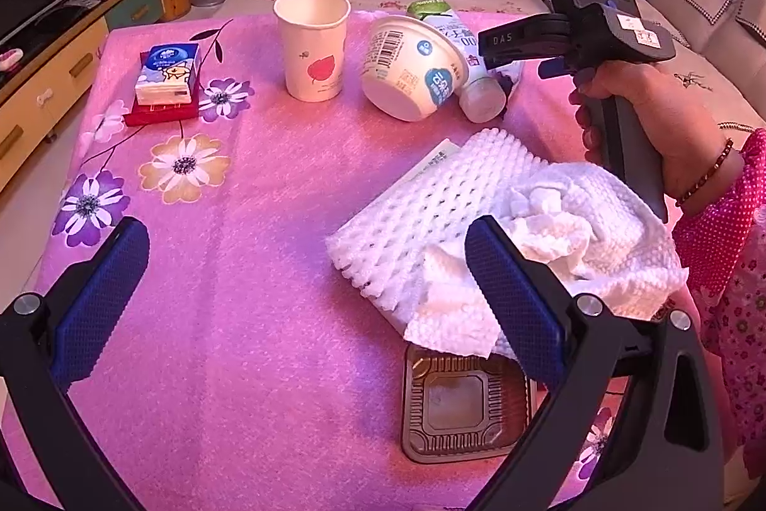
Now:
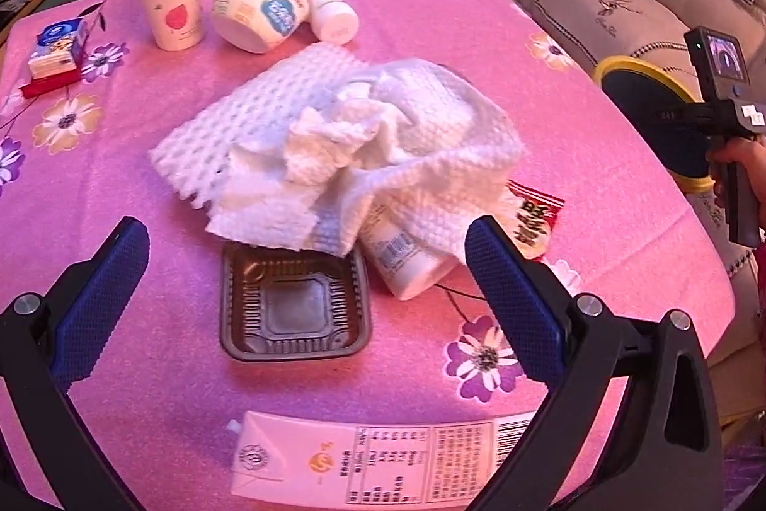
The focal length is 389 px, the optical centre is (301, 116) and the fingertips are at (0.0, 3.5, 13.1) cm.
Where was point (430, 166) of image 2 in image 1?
[621, 286]
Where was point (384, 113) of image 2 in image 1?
[585, 231]
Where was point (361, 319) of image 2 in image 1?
[526, 419]
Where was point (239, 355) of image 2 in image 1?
[419, 460]
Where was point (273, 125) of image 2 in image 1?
[464, 223]
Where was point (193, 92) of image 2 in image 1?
[338, 157]
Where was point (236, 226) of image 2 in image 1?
[433, 334]
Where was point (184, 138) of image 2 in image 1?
[372, 229]
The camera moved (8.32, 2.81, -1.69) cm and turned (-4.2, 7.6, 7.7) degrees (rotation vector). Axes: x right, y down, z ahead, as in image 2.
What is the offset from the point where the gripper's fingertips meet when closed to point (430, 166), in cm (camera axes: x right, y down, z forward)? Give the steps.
Match in image 1: (621, 286)
Lens distortion: too large to triangulate
Depth: about 16.4 cm
Right of the camera: about 5.7 cm
Down from the camera: about 2.2 cm
From the fingertips = (right, down, depth) - fingertips = (5.7, 2.2, 16.4) - (0.0, 3.5, 13.1) = (5.7, -1.3, 3.3) cm
Between the fingers? no
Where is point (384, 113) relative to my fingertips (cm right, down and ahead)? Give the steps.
Match in image 1: (585, 231)
Lens distortion: too large to triangulate
Depth: about 18.7 cm
Right of the camera = (x - centre x) * depth / focal length = (384 - 301) * 18.7 / 389 = 4.0 cm
Down from the camera = (y - centre y) * depth / focal length = (113 - 116) * 18.7 / 389 = -0.1 cm
From the fingertips = (right, down, depth) - fingertips = (4.0, -0.1, 18.7) - (0.0, 3.5, 13.1) = (4.0, -3.6, 5.6) cm
Between the fingers? no
